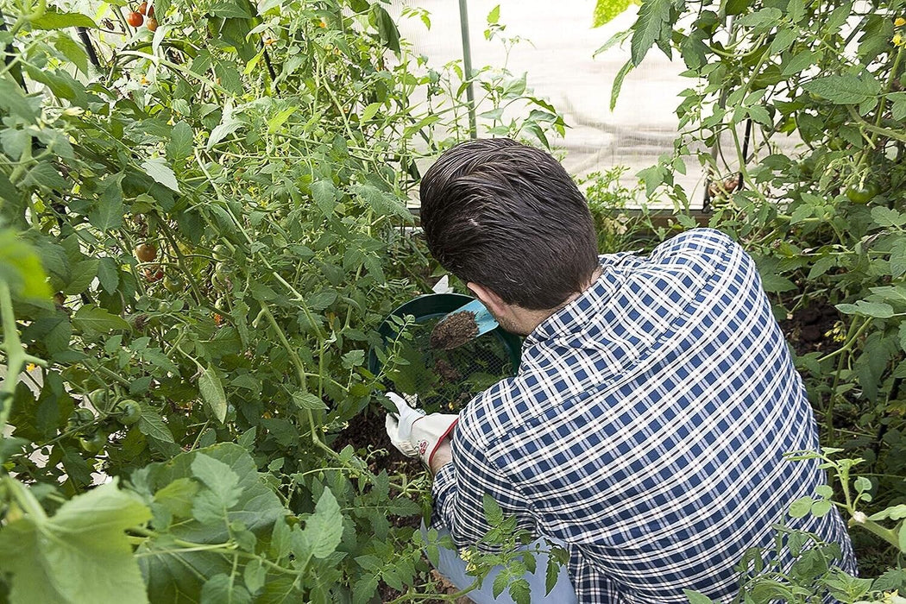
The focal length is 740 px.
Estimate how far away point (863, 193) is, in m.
1.312
